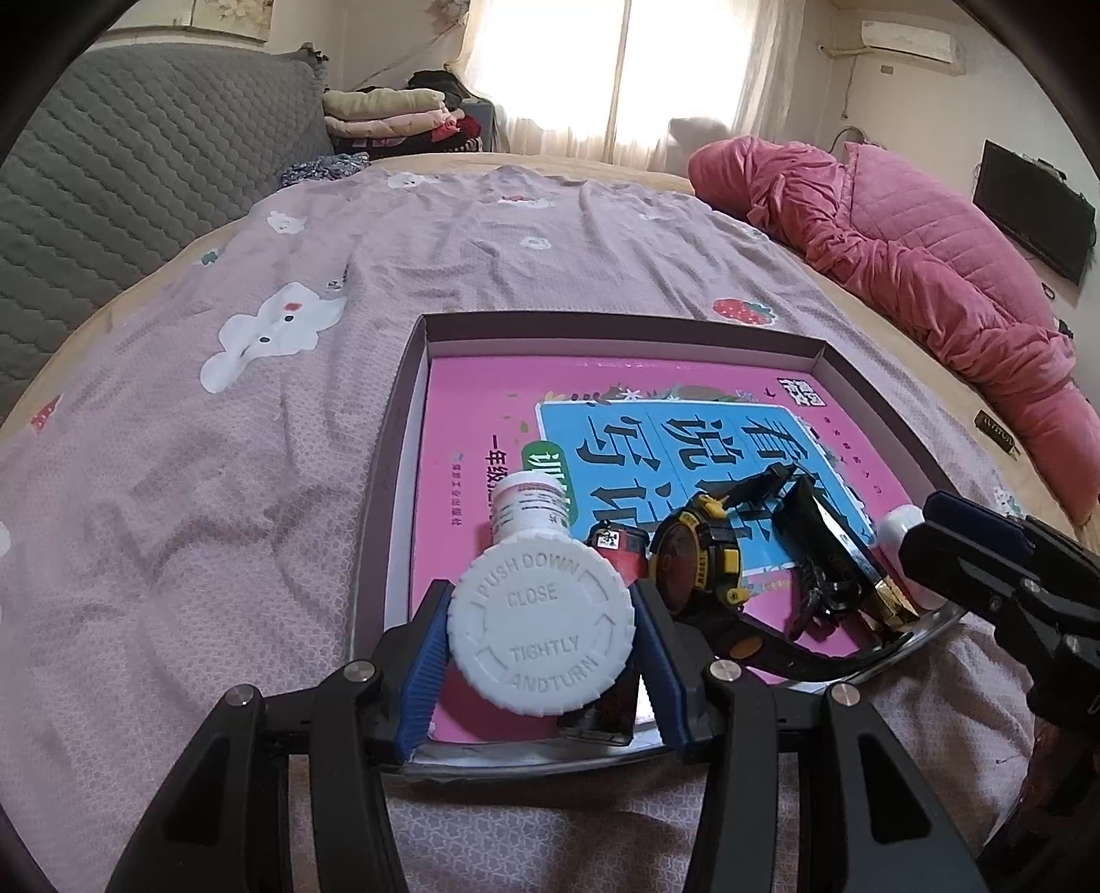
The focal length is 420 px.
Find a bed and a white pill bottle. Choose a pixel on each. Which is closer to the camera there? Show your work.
Bed: at (207, 481), depth ≈ 15.9 cm
White pill bottle: at (540, 636), depth ≈ 9.7 cm
Comparison: 9.7 < 15.9
Closer: white pill bottle
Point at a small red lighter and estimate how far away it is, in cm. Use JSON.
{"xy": [616, 547], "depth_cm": 14.8}
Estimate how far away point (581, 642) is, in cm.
9.6
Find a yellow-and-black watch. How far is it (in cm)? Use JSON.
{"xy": [695, 564], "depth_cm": 11.6}
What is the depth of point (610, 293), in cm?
33.9
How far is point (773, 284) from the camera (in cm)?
45.9
